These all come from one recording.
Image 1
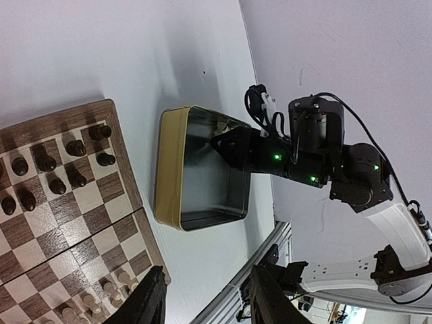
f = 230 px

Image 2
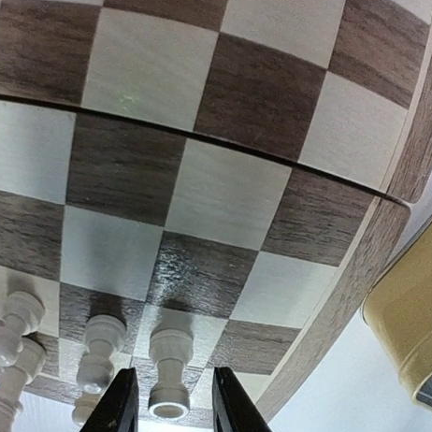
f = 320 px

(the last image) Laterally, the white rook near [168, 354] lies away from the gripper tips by 0.2 cm left.
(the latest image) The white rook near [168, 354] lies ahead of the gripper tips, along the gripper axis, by 1.3 cm.
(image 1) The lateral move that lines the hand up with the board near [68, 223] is 15.5 cm left.
